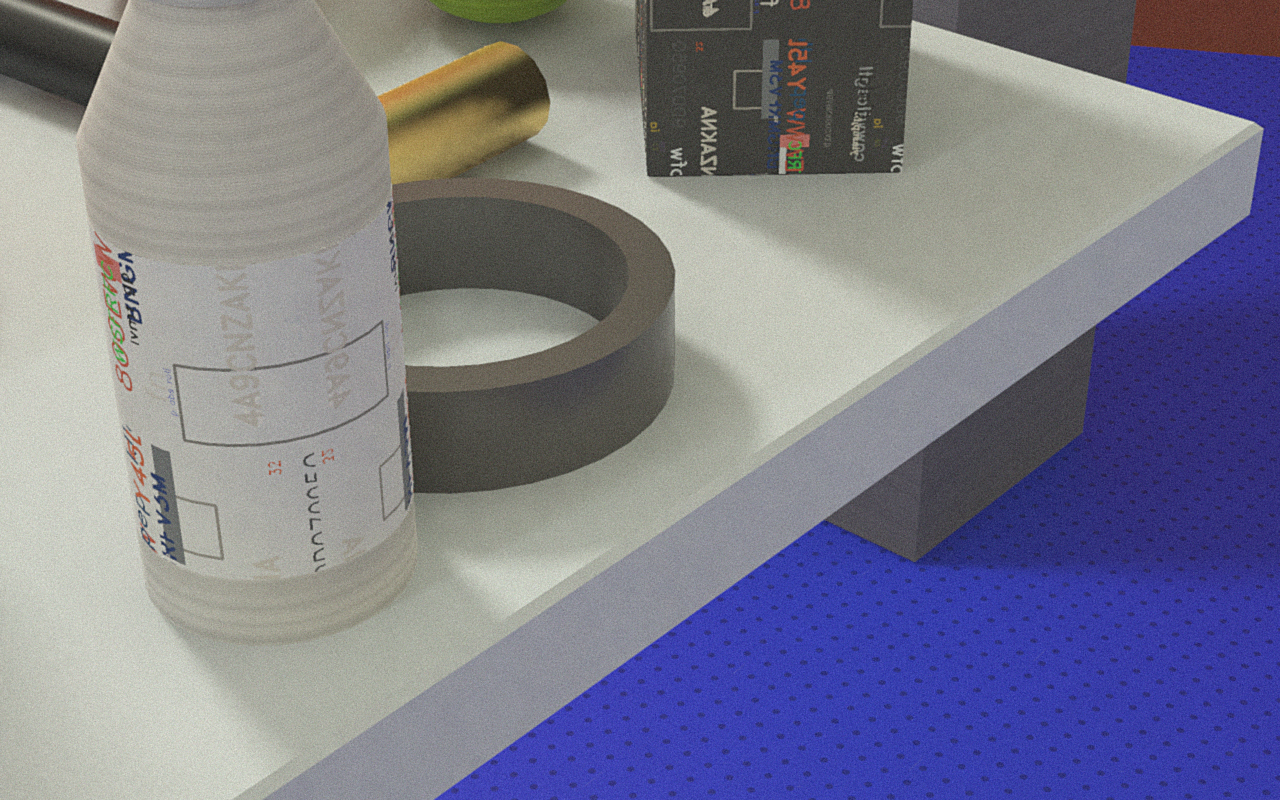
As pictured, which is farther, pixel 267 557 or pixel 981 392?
pixel 981 392

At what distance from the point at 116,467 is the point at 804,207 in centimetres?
19.0

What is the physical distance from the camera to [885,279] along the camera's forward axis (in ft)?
1.663

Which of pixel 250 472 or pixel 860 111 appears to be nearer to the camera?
pixel 250 472

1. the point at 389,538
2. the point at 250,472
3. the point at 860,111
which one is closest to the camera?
the point at 250,472

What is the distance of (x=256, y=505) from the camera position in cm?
37.3

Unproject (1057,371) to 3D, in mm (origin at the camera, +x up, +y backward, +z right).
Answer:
(27, -1990, 388)

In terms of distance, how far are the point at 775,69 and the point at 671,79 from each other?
26mm

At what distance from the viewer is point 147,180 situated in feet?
1.125

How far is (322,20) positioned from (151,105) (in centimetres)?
3.2

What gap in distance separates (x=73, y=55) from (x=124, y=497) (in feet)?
0.618

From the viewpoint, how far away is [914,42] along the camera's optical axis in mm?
631

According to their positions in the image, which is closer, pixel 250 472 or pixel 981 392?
pixel 250 472

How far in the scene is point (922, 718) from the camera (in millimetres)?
1727

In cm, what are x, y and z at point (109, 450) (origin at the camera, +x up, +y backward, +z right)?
(-1.1, -44.5, -11.0)

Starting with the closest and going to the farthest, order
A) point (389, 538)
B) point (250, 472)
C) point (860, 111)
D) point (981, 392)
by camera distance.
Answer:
point (250, 472)
point (389, 538)
point (981, 392)
point (860, 111)

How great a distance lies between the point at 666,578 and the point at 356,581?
0.070 m

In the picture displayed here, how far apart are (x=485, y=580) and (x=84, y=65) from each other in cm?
23.8

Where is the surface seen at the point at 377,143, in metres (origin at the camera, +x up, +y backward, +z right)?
(0.043, -0.358, -0.044)

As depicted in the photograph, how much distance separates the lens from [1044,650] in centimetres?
180.1

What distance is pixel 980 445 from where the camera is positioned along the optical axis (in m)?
1.921

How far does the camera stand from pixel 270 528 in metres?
0.376

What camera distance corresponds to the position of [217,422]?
0.364 m
